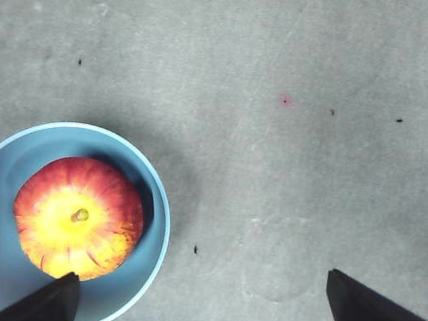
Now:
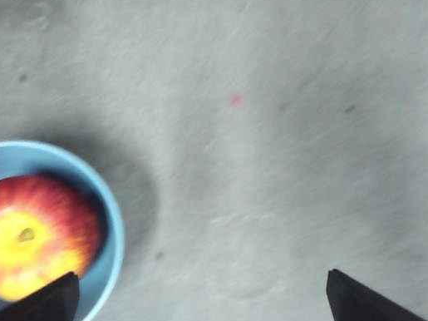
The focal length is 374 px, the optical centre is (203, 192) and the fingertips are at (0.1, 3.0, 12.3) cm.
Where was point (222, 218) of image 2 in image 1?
[261, 218]
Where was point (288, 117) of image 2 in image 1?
[338, 123]
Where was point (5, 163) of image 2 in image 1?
[61, 143]
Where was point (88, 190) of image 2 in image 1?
[137, 178]
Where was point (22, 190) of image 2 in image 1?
[80, 170]
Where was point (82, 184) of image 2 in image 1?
[132, 170]
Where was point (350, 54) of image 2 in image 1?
[406, 64]
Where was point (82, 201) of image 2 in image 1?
[132, 188]
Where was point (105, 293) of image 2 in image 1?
[150, 279]
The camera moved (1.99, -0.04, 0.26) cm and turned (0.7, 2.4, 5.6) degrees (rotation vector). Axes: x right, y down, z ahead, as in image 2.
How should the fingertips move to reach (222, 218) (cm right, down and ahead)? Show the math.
In image 1: (261, 218)
Lens distortion: small
With the camera's turn undone = (261, 218) rotated by (-0.7, -2.4, -5.6) degrees = (248, 217)
Disparity in x = 248 − 222 = 26 px
Pixels from centre = 248 − 203 = 45 px
Depth = (focal length × move right − pixels from centre × move ahead) / disparity = (374 × 1.99 − 45 × 0.26) / 26 = (744.26 − 11.7) / 26 = 732.56 / 26 = 28.2 cm
Right of the camera = (x − centre x) × depth / focal length = (222 − 203) × 28.2 / 374 = 1.4 cm
Down from the camera = (y − centre y) × depth / focal length = (218 − 192) × 28.2 / 374 = 2.0 cm
From the fingertips = (right, down, depth) − fingertips = (1.4, 2.0, 28.2) − (0.1, 3.0, 12.3) = (1.3, -1.0, 15.9) cm
Would the fingertips close on that exact spot? no
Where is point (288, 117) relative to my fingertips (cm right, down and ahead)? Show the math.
In image 1: (338, 123)
Lens distortion: small
With the camera's turn undone = (338, 123) rotated by (-0.7, -2.4, -5.6) degrees = (313, 117)
Disparity in x = 313 − 288 = 25 px
Pixels from centre = 313 − 203 = 110 px
Depth = (focal length × move right − pixels from centre × move ahead) / disparity = (374 × 1.99 − 110 × 0.26) / 25 = (744.26 − 28.6) / 25 = 715.66 / 25 = 28.6 cm
Right of the camera = (x − centre x) × depth / focal length = (288 − 203) × 28.6 / 374 = 6.5 cm
Down from the camera = (y − centre y) × depth / focal length = (117 − 192) × 28.6 / 374 = -5.7 cm
From the fingertips = (right, down, depth) − fingertips = (6.5, -5.7, 28.6) − (0.1, 3.0, 12.3) = (6.4, -8.7, 16.3) cm
Would the fingertips close on that exact spot? no
